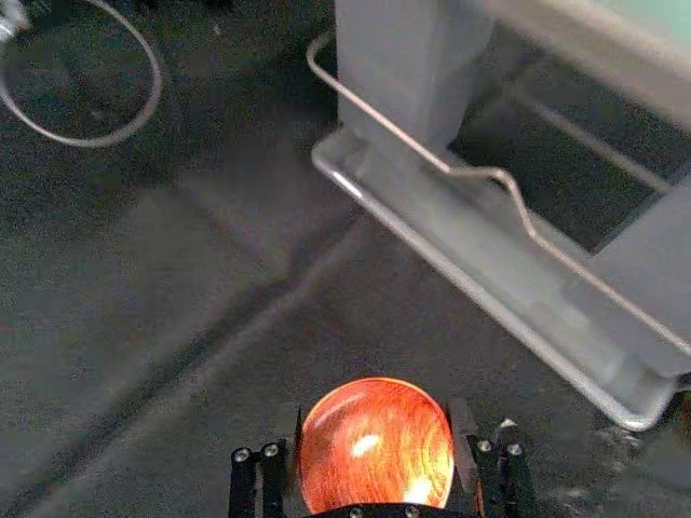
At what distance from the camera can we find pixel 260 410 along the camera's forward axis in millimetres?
225

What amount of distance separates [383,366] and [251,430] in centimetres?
7.8

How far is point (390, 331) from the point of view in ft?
0.791

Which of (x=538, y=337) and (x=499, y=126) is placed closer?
(x=538, y=337)

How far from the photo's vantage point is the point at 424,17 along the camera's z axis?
0.495ft

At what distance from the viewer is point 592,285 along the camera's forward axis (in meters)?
0.183

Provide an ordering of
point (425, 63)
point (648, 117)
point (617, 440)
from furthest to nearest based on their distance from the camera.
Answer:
point (648, 117), point (617, 440), point (425, 63)

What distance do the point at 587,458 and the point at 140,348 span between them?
0.804ft

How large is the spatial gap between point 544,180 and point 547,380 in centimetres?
13.8

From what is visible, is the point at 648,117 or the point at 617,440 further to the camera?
the point at 648,117

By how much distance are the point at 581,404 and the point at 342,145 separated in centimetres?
20.2

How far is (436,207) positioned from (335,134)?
80 millimetres

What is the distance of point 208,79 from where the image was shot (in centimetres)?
32.0

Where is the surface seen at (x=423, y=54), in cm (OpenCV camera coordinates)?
(3.0, -7.9, 16.3)

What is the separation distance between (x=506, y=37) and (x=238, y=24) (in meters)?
0.225

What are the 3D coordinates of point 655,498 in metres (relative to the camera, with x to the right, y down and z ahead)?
(0.152, 0.117, 0.207)

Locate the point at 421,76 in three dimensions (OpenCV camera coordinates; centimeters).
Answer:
(3.1, -7.5, 17.2)

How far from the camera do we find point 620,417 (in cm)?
20.4

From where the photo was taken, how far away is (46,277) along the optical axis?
0.836 feet

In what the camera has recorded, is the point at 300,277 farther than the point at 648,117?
No

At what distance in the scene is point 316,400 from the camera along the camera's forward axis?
22.9cm

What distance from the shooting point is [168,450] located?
0.714ft

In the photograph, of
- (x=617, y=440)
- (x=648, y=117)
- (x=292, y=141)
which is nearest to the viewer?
(x=617, y=440)
